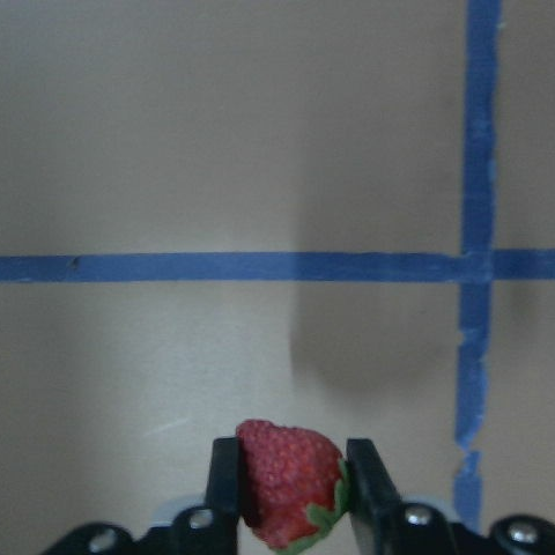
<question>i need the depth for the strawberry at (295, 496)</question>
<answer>Approx. 13.2 cm.</answer>
